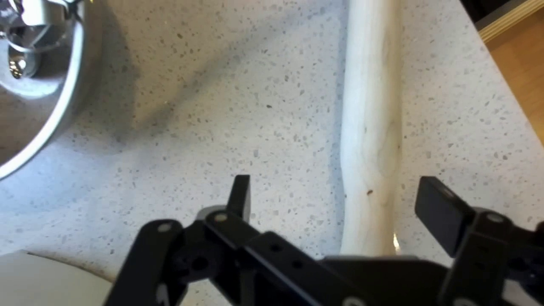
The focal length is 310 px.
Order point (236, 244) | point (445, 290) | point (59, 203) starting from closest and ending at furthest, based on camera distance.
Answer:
point (445, 290)
point (236, 244)
point (59, 203)

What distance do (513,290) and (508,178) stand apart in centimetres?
7.9

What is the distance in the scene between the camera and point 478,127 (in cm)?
21.9

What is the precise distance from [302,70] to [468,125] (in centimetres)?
12.3

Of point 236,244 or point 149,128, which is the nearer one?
point 236,244

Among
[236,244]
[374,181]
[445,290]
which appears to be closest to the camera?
[445,290]

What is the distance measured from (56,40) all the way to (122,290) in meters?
0.157

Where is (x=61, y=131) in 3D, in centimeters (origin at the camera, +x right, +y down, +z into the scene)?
(-12.0, -1.3, 17.6)

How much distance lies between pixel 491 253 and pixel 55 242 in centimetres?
30.1

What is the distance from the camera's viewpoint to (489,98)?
21.6cm

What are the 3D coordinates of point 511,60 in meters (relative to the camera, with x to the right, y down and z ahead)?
(0.264, -0.105, 0.347)

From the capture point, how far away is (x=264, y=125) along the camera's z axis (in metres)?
0.231

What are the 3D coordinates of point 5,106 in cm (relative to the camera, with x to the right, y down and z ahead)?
(-20.4, -3.6, 23.7)

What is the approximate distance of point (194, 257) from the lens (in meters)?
0.112

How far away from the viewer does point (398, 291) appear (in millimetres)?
83

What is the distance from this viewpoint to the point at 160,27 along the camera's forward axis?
0.742ft

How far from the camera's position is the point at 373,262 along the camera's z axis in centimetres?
9.5

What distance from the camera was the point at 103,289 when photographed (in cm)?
24.5

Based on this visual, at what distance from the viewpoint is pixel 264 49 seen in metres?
0.223

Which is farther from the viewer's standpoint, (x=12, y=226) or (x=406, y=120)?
(x=12, y=226)

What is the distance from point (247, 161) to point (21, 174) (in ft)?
0.610

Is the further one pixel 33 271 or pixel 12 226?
pixel 12 226

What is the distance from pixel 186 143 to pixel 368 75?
139 millimetres
